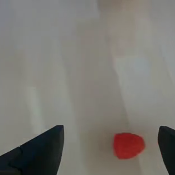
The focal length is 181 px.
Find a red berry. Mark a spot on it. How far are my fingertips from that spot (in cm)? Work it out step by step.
Where the fingertips would meet: at (112, 133), depth: about 11.0 cm
Red berry: at (128, 145), depth: about 15.3 cm
Forward = object depth - fingertip depth = 15.3 - 11.0 = 4.3 cm
Right of the fingertips: about 1.8 cm
Down from the fingertips: about 1.8 cm
Total distance = sqrt(forward^2 + right^2 + down^2) = sqrt(4.3^2 + 1.8^2 + 1.8^2) = 5.0 cm
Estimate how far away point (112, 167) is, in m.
0.167
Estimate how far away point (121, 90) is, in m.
0.175
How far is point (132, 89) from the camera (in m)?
0.174
